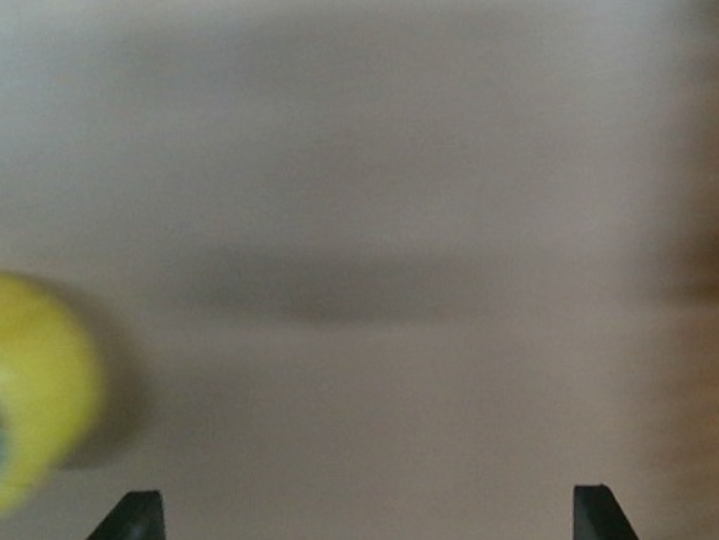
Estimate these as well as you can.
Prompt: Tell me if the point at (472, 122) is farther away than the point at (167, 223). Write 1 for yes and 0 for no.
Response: 0

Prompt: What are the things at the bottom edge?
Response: Dark gripper fingertips

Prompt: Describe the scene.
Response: A blurry close view of a plain greyish-beige surface, with a rounded yellow object partly cut off at the left edge and casting a shadow. Two dark gripper tips show at the bottom, and a brown area runs down the right edge.

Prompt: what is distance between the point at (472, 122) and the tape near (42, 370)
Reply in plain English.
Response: The distance is about 229 mm.

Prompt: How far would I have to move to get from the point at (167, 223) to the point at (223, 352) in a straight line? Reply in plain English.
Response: Straight line: 66 mm.

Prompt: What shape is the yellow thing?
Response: Rounded, partly cut off

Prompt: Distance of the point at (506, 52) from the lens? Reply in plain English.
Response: Looks like 262 mm.

